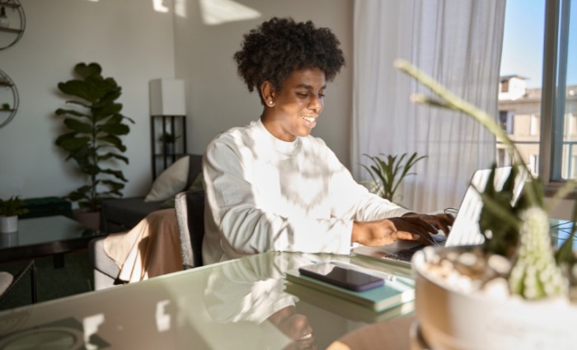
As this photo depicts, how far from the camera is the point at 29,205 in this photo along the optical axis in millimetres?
4484

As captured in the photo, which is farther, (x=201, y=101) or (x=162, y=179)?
(x=201, y=101)

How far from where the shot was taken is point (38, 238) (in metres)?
2.89

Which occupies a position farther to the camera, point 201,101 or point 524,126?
point 201,101

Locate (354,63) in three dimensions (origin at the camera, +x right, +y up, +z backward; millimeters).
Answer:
(485, 811, -3623)

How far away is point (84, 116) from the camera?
5.12 meters

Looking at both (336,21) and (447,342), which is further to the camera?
(336,21)

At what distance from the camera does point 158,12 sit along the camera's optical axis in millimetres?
5742

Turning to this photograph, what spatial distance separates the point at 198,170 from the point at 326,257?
3531mm

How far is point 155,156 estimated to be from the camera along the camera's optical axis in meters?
5.70

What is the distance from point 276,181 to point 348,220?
471 mm

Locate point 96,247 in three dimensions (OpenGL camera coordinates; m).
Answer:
(-1.08, -0.41, -2.79)

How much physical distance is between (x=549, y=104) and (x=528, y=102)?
0.14 meters

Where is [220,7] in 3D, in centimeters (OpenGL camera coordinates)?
(-70, 171, -508)

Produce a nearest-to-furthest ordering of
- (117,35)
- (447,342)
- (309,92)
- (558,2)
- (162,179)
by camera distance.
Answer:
(447,342), (309,92), (558,2), (162,179), (117,35)

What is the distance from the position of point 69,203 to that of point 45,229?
5.36 ft

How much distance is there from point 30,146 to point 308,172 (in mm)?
4229

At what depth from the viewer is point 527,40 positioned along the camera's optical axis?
9.30ft

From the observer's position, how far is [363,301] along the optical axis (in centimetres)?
77

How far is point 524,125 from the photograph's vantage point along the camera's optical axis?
9.43 feet

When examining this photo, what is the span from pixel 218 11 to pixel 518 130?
3.32 meters

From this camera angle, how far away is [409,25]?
3.28 m

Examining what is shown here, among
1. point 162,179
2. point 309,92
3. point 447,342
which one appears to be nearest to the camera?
point 447,342
